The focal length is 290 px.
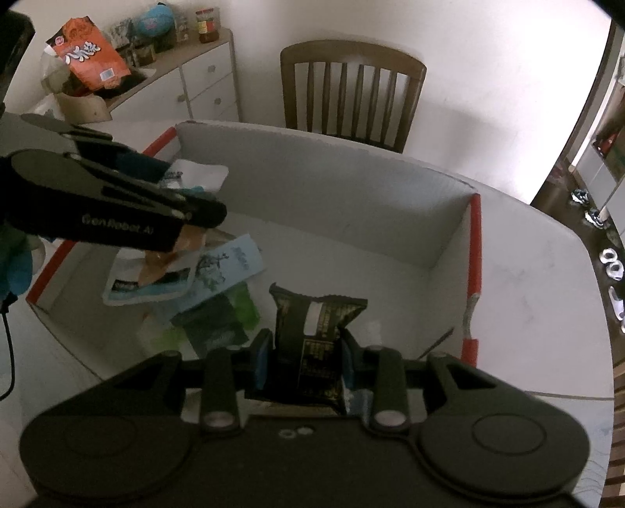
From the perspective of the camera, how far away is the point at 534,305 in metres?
0.251

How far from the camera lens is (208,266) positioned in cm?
19.3

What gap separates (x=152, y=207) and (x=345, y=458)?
11.2 centimetres

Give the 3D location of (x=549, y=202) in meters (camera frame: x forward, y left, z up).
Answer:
(1.498, -1.731, 0.460)

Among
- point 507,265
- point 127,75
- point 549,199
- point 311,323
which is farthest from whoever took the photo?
point 549,199

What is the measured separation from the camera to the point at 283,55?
27.77 inches

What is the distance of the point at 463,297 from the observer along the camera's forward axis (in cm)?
15.7

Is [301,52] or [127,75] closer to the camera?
[127,75]

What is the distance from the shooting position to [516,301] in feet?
0.835

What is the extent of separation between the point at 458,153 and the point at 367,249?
3.009 feet

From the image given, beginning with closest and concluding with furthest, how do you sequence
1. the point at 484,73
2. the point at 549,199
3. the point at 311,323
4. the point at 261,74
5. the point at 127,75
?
the point at 311,323 → the point at 127,75 → the point at 484,73 → the point at 261,74 → the point at 549,199

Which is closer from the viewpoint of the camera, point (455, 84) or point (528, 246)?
point (528, 246)

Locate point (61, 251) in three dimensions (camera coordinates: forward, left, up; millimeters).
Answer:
(158, 182, 11)

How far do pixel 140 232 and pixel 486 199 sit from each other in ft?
1.317

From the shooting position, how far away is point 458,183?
18.9 cm

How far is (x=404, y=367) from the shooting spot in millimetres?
89

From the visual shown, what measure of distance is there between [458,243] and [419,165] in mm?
66

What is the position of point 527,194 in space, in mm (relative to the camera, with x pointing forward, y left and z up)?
(923, -918, 298)

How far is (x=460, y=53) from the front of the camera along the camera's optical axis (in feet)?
2.057

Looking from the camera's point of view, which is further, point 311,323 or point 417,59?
point 417,59

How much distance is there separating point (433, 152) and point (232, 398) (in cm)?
113.4

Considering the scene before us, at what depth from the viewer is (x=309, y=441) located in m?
0.049

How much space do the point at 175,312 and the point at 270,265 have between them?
0.367 feet
